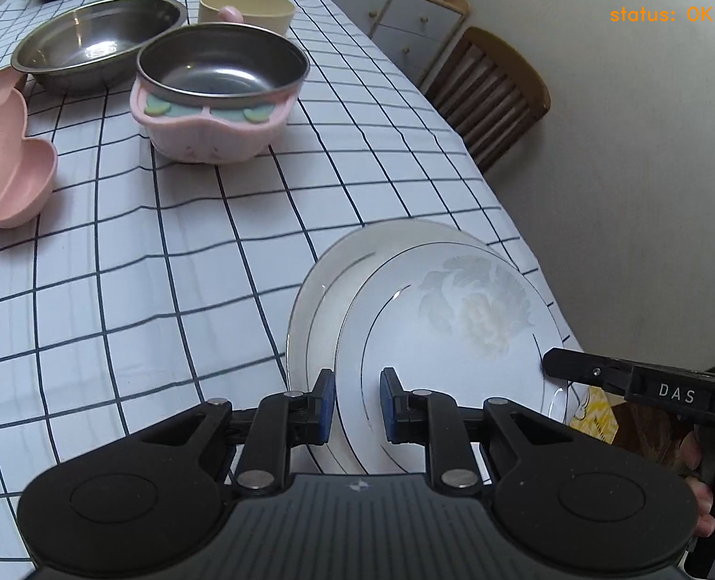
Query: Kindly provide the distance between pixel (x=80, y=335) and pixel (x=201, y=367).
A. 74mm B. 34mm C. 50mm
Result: A
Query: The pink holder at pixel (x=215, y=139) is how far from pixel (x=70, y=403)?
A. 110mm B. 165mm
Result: B
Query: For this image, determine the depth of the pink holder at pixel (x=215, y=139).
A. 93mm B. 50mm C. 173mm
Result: C
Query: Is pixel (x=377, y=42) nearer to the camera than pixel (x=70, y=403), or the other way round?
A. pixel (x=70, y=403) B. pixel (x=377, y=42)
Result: A
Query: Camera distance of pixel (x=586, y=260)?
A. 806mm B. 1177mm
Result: A
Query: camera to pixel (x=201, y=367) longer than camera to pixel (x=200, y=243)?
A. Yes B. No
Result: B
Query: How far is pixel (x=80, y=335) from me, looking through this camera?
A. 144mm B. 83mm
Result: A
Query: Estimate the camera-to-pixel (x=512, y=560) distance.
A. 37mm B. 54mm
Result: A
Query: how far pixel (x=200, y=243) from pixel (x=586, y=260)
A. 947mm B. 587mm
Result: A
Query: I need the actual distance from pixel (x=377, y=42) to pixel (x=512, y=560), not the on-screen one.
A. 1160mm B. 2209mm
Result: A
